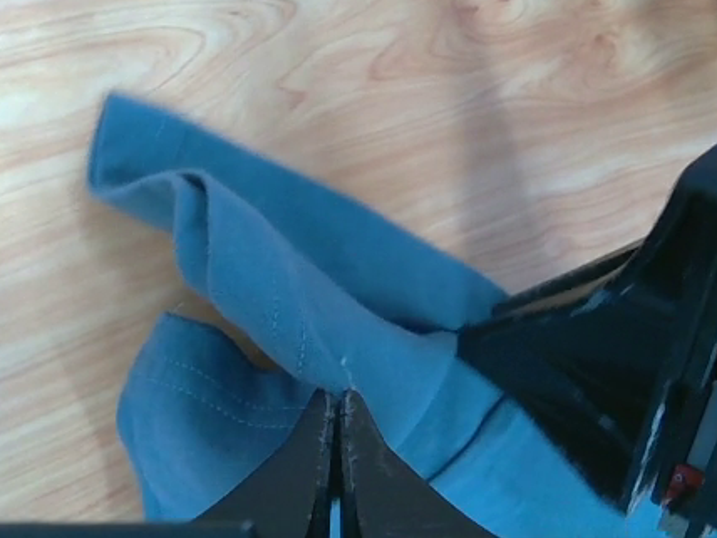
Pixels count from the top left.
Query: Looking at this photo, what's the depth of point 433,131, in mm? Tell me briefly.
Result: Maybe 233 millimetres.
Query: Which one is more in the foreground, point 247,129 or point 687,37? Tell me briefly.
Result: Closer: point 247,129
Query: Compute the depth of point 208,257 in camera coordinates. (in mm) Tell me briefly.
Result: 180 millimetres.
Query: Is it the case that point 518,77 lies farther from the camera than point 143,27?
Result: yep
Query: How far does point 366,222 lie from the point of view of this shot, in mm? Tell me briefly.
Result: Somewhere near 217 millimetres.
